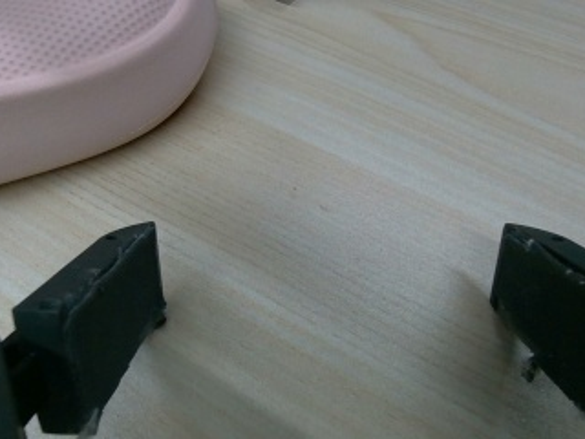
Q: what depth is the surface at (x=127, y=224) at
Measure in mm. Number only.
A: 113
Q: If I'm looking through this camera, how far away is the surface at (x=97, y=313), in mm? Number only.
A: 63
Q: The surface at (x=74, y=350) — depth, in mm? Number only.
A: 57
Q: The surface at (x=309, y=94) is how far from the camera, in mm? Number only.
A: 136
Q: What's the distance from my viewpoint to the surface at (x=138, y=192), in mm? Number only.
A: 117
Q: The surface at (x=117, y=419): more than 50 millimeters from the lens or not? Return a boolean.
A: True
